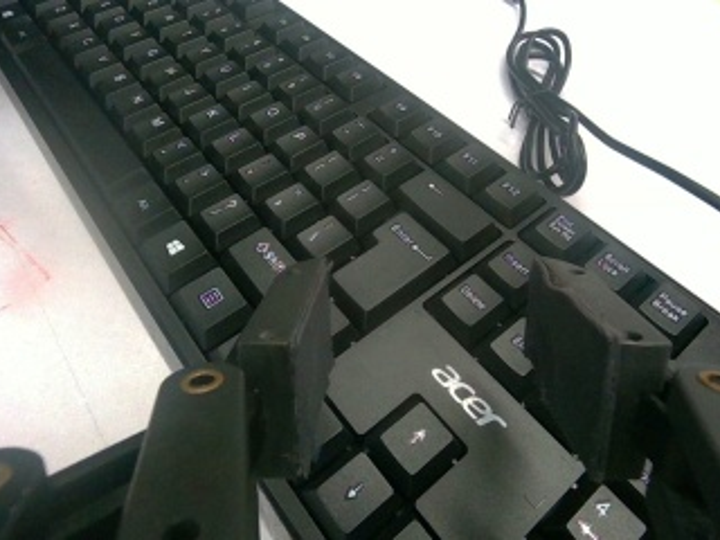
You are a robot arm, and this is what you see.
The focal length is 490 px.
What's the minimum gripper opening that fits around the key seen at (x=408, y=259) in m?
Somewhere near 0.020 metres.

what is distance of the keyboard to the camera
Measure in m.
0.175 metres, roughly.

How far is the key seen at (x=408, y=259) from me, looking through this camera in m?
The key seen at (x=408, y=259) sits about 0.148 metres away.

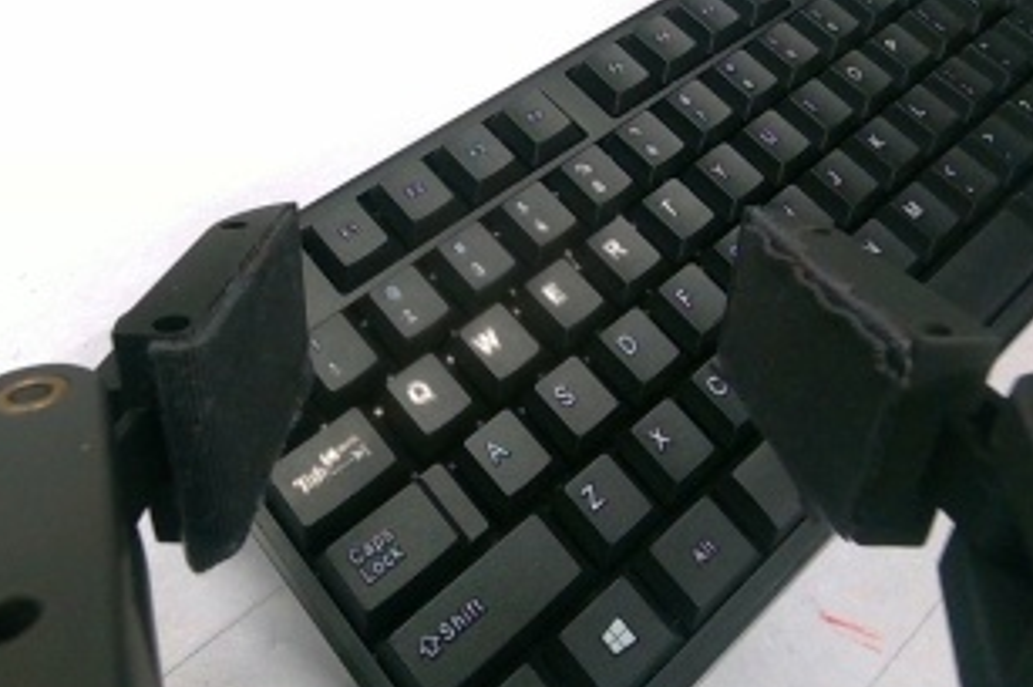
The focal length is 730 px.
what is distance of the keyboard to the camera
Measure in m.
0.138 metres, roughly.

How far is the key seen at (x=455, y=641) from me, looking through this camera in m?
The key seen at (x=455, y=641) sits about 0.129 metres away.

